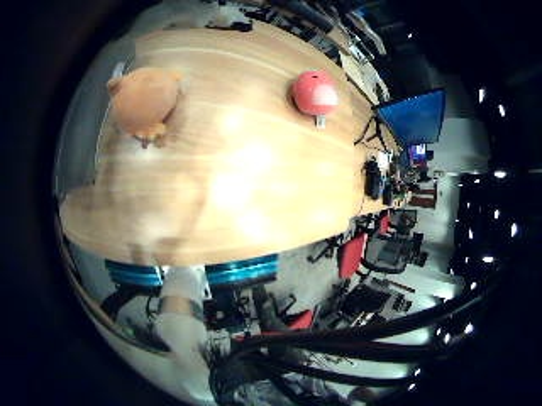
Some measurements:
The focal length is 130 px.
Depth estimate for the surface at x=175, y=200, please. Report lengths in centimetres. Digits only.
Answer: 18.0
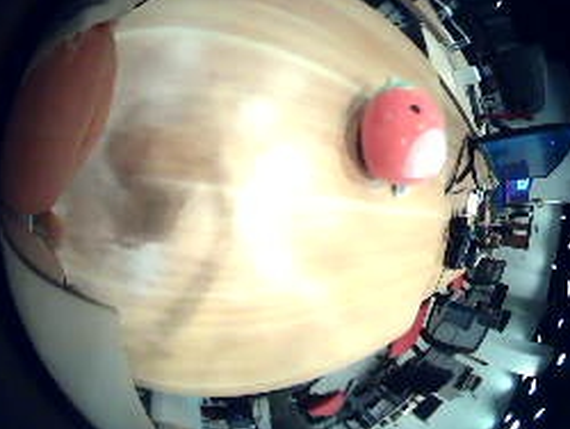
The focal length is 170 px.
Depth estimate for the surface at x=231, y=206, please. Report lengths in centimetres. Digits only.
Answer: 15.7
